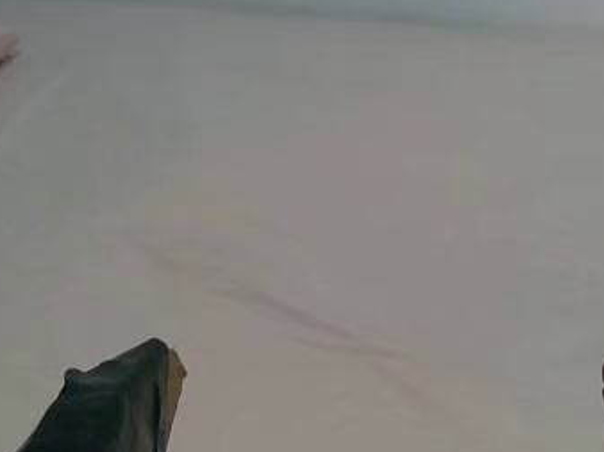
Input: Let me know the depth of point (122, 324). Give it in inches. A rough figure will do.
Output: Roughly 21 inches.
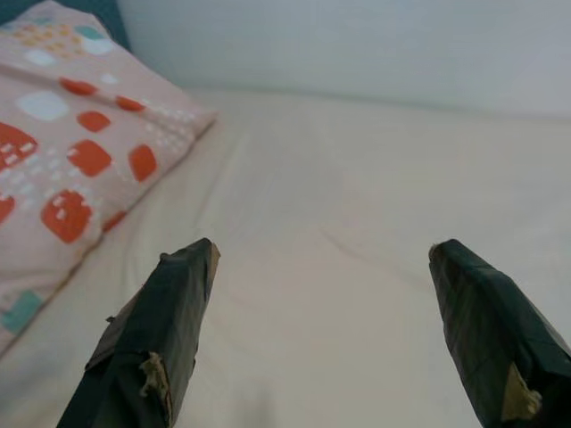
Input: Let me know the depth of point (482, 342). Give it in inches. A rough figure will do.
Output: Roughly 3 inches.
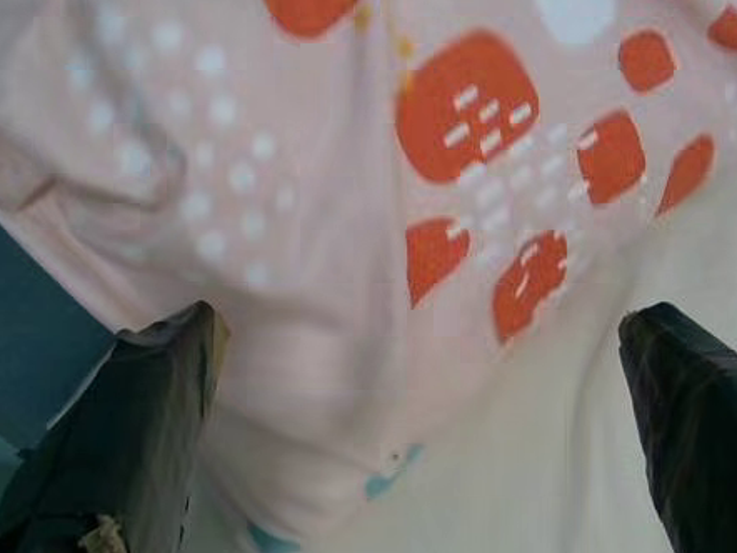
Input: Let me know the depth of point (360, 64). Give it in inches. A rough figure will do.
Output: Roughly 12 inches.
